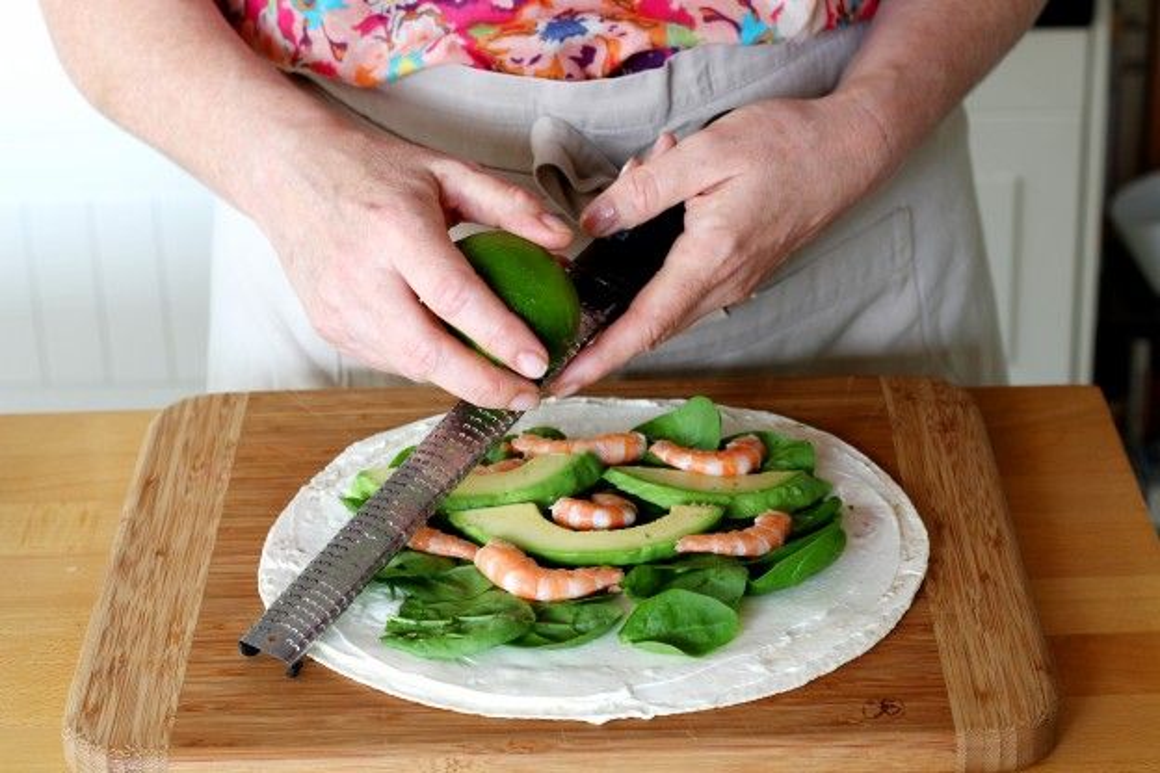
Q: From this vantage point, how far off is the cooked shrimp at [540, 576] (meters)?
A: roughly 1.147 m
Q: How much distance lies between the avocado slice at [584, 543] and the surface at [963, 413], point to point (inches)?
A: roughly 8.6 in
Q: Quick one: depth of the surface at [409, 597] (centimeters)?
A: roughly 115.8 cm
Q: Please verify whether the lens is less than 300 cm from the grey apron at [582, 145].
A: yes
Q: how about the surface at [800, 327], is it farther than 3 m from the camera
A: no
